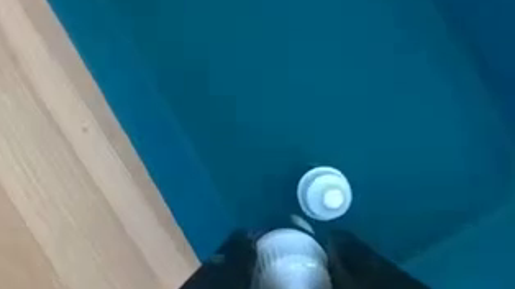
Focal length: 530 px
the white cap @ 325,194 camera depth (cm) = 17.7
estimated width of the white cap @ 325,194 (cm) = 1.8
